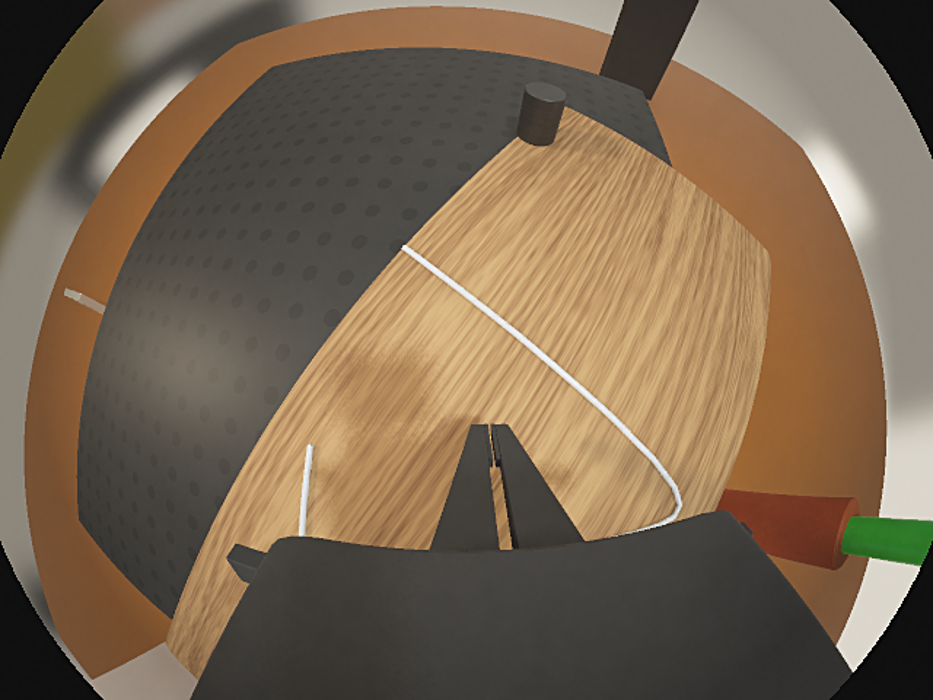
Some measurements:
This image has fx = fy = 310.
Question: Sideways, where's the cylinder at pixel 541,113 compared to the fingertips? [cm] Just the number. Positive means right.
Answer: 4.9

Question: Quick sanity check: is the spot at 382,493 closer than 5.8 cm to the end effector tips? (Y/N)
Answer: N

Question: How big is the sideways gap from the hand to the spot at 438,126, and which way? [cm] Just the number. Use signs: + is right.
Answer: -3.3

